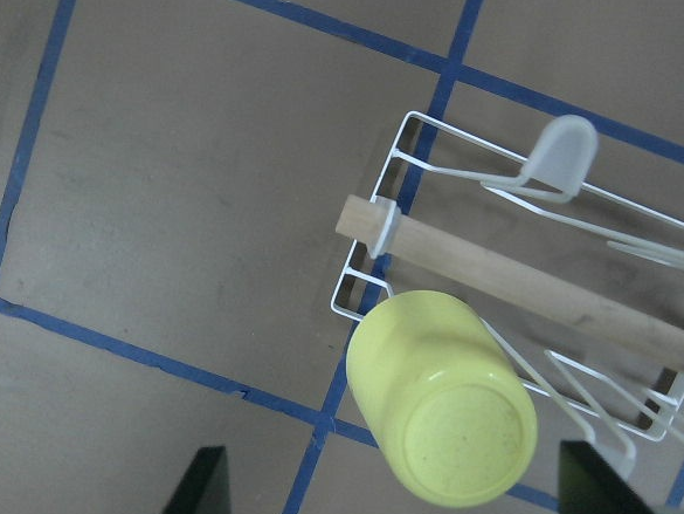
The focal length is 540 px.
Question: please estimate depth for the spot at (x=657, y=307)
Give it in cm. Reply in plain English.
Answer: In this image, the depth of the spot at (x=657, y=307) is roughly 34 cm.

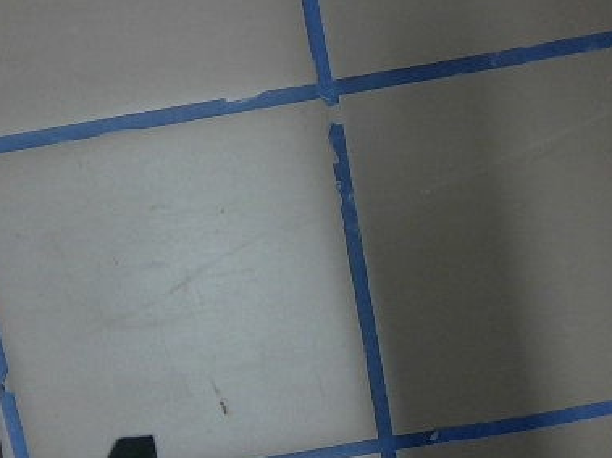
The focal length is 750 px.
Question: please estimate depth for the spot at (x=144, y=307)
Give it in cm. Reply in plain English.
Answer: In this image, the depth of the spot at (x=144, y=307) is roughly 49 cm.

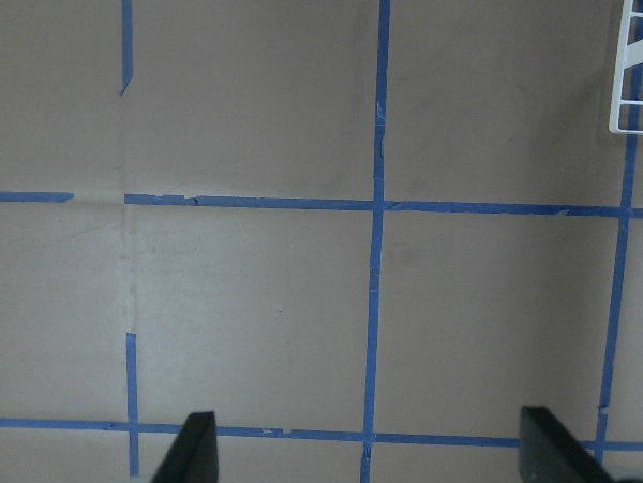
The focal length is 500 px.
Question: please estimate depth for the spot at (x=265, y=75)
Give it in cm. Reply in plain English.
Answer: In this image, the depth of the spot at (x=265, y=75) is roughly 47 cm.

